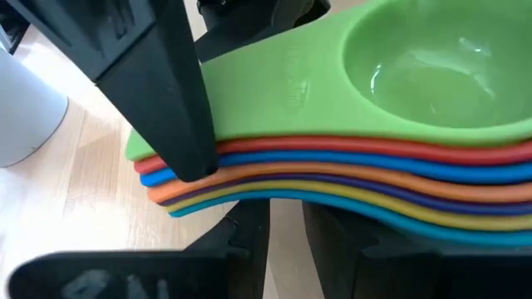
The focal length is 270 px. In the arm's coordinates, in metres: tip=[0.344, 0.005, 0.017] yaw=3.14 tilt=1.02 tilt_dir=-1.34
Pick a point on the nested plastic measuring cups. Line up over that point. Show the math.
Nested plastic measuring cups: pixel (349, 158)
Going straight down, the gripper lands at: (290, 195)
Gap right in the picture: about 0.025 m
Gap up in the picture: about -0.015 m, ignoring height (the point only appears above the landing spot because of the viewpoint)
Picture right, in the arm's axes = (cos(yaw), sin(yaw)) = (cos(3.14), sin(3.14)) = (-1.000, 0.002)
Picture up, in the arm's axes = (-sin(yaw), cos(yaw)) = (-0.002, -1.000)
Move = gap right * picture right + gap up * picture up = 0.025 * (-1.000, 0.002) + (-0.015) * (-0.002, -1.000) = (-0.025, 0.015) m
New position = tip + move = (0.344, 0.005) + (-0.025, 0.015) = (0.319, 0.020) m
Distance to move = sqrt((-0.025)^2 + 0.015^2) = 0.029 m
Already lined up (within 0.02 m)? 0.029 >= 0.02, so no
